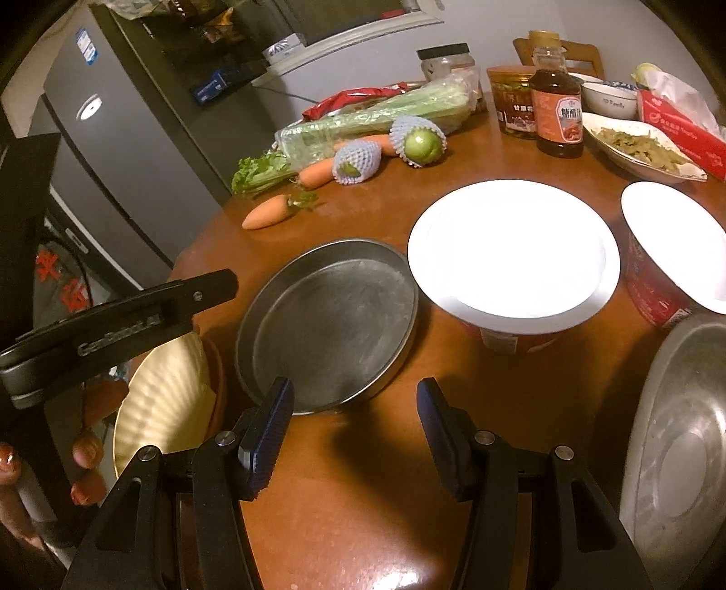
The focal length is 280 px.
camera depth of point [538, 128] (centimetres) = 21.7
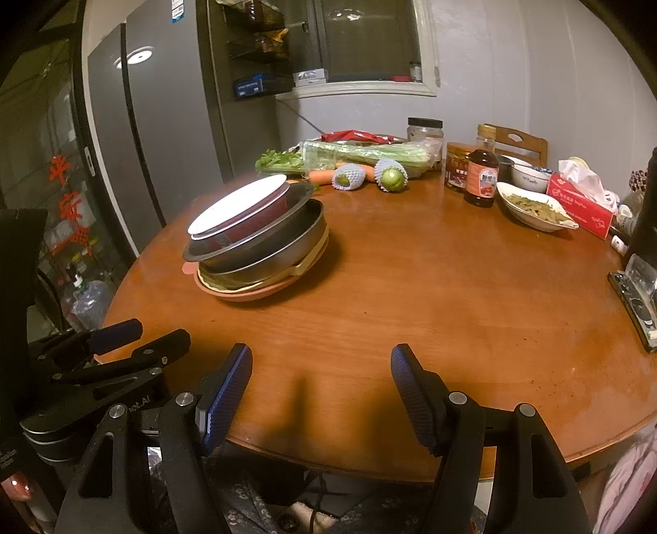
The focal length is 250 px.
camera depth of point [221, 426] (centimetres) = 7.2
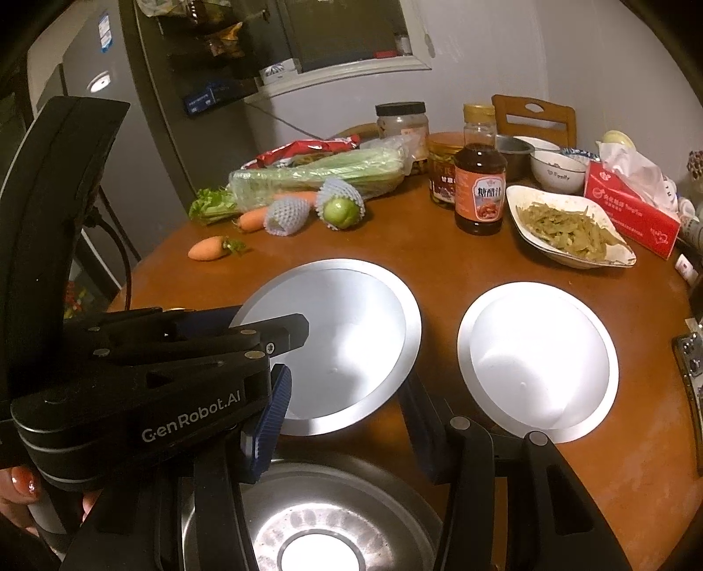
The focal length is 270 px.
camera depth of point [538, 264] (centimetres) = 23.6
